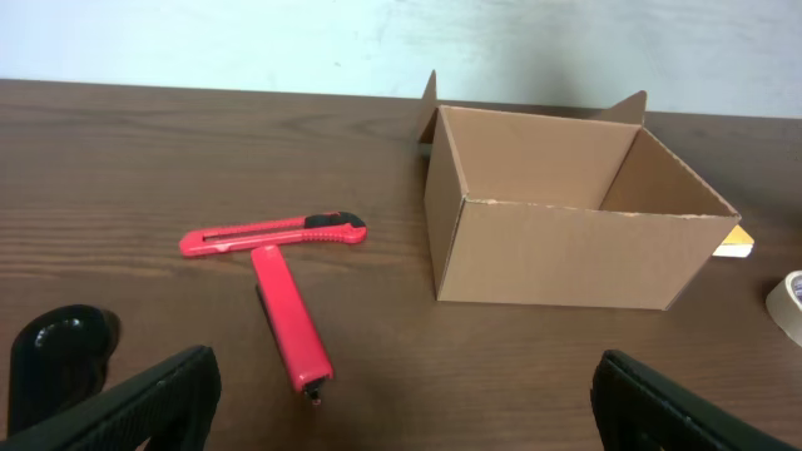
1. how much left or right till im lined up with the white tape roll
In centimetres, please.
30.3 right
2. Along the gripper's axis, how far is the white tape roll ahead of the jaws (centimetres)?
19.3
